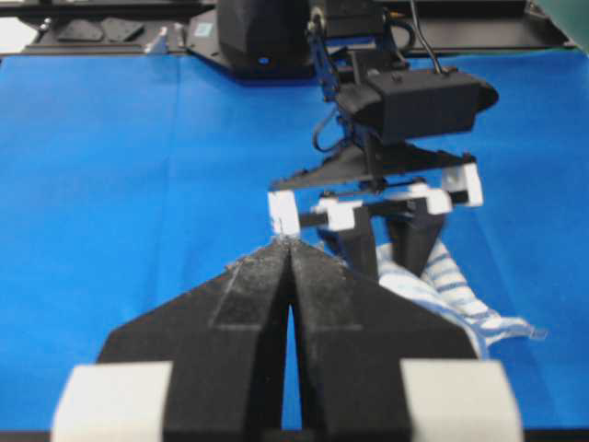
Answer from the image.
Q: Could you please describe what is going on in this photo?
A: A black robotic arm with pale-tipped parts reaches over a bright blue surface, next to a light striped cloth. The dark gripper carrying the camera shows at the bottom edge. Some dark equipment and other items sit along the far edge.
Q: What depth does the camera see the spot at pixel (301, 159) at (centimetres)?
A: 58.0 centimeters
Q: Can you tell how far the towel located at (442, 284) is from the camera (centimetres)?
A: 44.0 centimeters
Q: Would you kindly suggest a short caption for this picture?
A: Robot arms over a blue work surface
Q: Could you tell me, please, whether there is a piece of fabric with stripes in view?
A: Yes, there is a light striped cloth on the right side.
